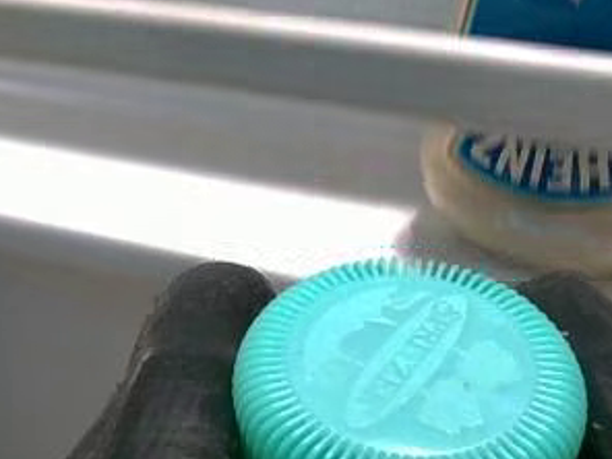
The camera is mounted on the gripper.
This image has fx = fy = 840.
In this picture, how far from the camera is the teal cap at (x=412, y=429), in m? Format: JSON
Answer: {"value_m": 0.065}
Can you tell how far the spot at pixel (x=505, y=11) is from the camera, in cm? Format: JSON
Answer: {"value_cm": 16.0}
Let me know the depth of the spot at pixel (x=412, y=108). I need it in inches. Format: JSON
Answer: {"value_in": 6.0}
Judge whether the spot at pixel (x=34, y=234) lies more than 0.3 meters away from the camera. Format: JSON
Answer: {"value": false}
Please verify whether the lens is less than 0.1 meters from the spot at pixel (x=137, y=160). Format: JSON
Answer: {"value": false}
